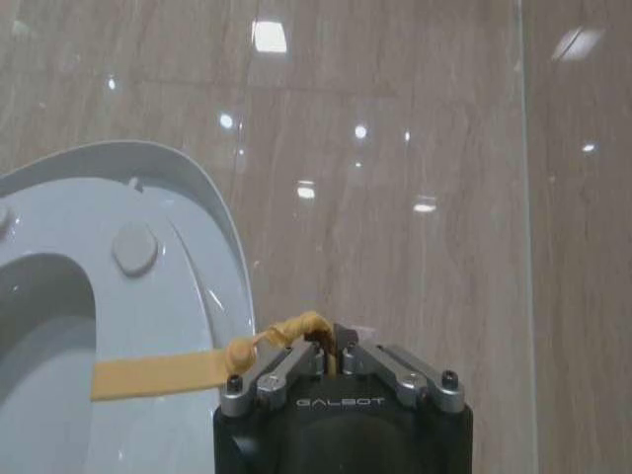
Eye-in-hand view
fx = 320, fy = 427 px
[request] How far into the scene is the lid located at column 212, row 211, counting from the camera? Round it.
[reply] The camera is 28 cm from the lid located at column 212, row 211.
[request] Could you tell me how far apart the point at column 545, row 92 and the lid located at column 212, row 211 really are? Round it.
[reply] Roughly 48 cm in a straight line.
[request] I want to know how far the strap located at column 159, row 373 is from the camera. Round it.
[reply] The strap located at column 159, row 373 sits about 20 cm away.
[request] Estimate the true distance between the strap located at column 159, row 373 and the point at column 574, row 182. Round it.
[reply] About 47 cm, straight-line.
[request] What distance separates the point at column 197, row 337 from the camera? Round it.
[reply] Roughly 21 cm.
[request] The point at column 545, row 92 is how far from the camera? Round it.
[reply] About 47 cm from the camera.
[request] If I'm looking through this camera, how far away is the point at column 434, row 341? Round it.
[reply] 46 cm from the camera.
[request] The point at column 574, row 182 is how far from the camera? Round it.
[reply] Close to 39 cm.
